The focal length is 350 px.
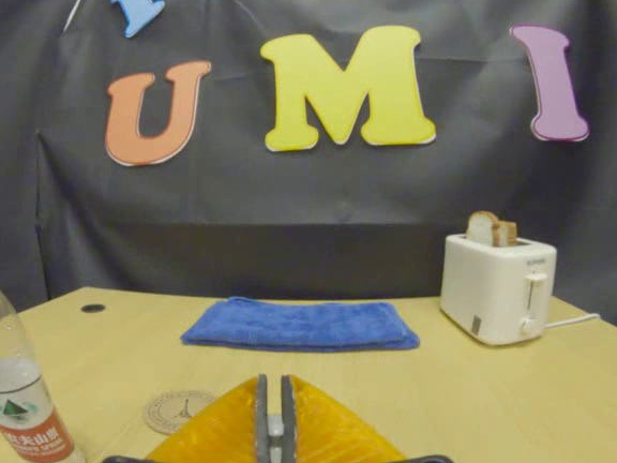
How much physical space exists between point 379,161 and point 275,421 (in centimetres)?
65.2

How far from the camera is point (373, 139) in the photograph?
688mm

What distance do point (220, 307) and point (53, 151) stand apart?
0.794 meters

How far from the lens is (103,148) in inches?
32.36

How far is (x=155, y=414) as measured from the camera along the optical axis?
0.305 meters

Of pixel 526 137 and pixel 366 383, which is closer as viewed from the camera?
pixel 366 383

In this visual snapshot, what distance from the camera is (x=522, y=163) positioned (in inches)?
23.69

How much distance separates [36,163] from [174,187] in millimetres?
551

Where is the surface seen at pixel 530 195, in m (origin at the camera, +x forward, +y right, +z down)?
(0.613, 0.470, -0.082)

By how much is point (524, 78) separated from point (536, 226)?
35.8 cm

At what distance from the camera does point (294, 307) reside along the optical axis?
637 mm

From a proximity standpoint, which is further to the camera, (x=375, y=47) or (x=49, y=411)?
(x=375, y=47)

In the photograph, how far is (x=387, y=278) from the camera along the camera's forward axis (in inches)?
28.14

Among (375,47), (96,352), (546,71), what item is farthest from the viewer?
(375,47)

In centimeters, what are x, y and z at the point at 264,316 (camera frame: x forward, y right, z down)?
(58.8, -7.6, 17.1)

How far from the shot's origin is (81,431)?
0.825 ft

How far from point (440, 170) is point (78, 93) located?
1073 millimetres

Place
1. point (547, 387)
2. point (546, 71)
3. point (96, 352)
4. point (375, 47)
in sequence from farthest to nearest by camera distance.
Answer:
1. point (375, 47)
2. point (546, 71)
3. point (96, 352)
4. point (547, 387)

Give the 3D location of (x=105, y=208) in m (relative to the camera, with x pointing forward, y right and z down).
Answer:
(0.815, -0.547, -0.069)

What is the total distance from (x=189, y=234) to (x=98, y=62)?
0.747 m

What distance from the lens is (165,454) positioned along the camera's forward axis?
75mm

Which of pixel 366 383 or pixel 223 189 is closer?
pixel 366 383

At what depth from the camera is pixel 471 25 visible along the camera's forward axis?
1.955ft
